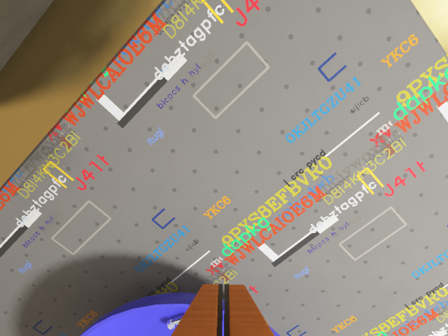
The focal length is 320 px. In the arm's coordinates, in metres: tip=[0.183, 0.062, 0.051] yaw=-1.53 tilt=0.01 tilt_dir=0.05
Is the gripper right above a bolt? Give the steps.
Bolt: at (173, 323)
Where the gripper would land: (224, 184)
Error right in the picture: about -0.041 m
Error up in the picture: about -0.121 m
Picture right, in the arm's axes = (cos(yaw), sin(yaw)) = (cos(-1.53), sin(-1.53)) = (0.041, -0.999)
Picture up, in the arm's axes = (-sin(yaw), cos(yaw)) = (0.999, 0.041)
Move = error right * picture right + error up * picture up = -0.041 * (0.041, -0.999) + (-0.121) * (0.999, 0.041) = (-0.123, 0.036) m
Target = tip + move = (0.183, 0.062) + (-0.123, 0.036) = (0.060, 0.098) m
Distance to move = sqrt((-0.123)^2 + 0.036^2) = 0.128 m
Lined up (within 0.02 m)? 0.128 >= 0.02, so no
